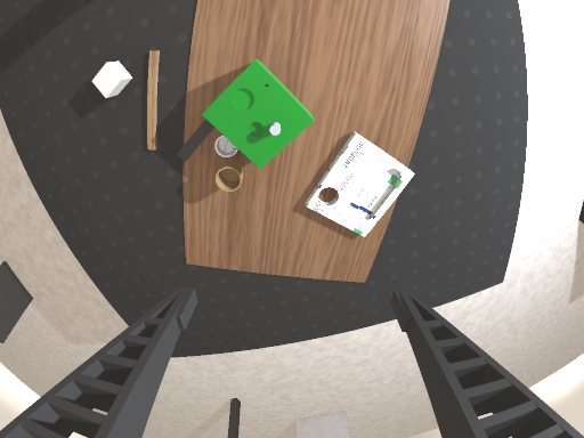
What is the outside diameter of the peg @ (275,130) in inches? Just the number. 0.5
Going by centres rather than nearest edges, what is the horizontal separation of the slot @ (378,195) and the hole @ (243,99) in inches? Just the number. 9.8
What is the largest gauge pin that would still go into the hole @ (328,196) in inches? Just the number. 1.3
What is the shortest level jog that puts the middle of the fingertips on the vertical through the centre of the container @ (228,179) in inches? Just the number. 4.1
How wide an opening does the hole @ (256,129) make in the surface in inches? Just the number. 0.7
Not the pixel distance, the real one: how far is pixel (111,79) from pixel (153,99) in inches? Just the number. 2.8
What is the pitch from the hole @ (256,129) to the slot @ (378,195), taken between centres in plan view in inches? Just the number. 8.4
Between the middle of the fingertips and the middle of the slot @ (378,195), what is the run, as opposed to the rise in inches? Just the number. 7.2
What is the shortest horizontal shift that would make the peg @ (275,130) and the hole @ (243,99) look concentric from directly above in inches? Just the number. 2.1
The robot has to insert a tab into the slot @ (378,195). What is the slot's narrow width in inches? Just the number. 1.2
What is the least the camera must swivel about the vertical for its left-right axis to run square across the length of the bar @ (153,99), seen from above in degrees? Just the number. 12
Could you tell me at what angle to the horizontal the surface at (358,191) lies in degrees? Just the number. 0
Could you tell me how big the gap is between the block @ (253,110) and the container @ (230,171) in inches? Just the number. 1.1
